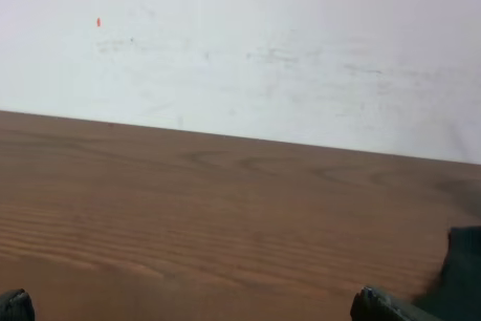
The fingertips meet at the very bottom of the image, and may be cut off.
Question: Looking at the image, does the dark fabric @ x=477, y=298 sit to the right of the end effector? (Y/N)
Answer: Y.

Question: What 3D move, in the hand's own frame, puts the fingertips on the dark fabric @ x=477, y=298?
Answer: Right by 0.279 m / down by 0.173 m / forward by 0.179 m.

